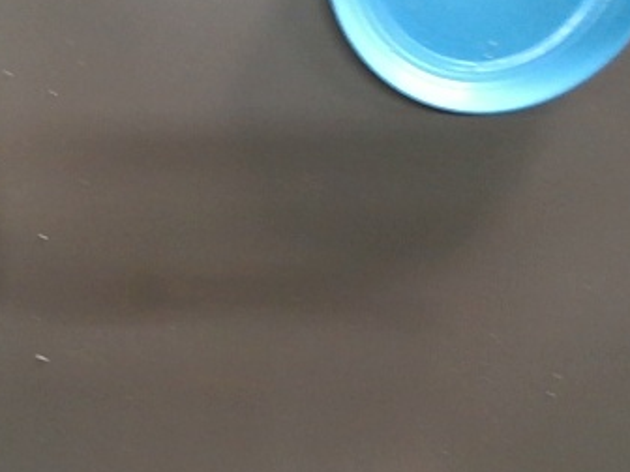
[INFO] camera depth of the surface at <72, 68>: 46.7 cm
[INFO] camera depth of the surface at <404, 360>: 55.7 cm
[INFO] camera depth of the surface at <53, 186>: 49.4 cm
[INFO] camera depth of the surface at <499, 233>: 52.5 cm
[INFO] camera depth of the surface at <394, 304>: 54.0 cm
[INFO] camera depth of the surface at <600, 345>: 56.0 cm
